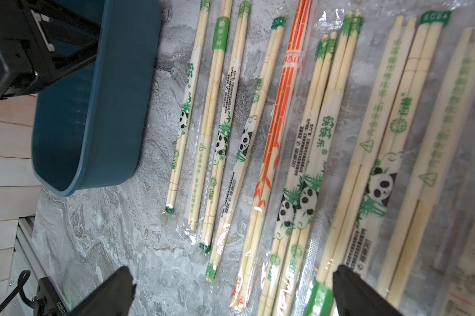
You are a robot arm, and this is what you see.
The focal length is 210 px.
In image space from the wrist cam, does the gripper go up or down toward the dark teal storage box near (101, 102)? -> Up.
tcp to the dark teal storage box near (101, 102) along the approach axis, how far -> 0.130 m.
Quick one: lateral offset from the jaws to the dark teal storage box near (101, 102)? -> Left: 0.125 m.
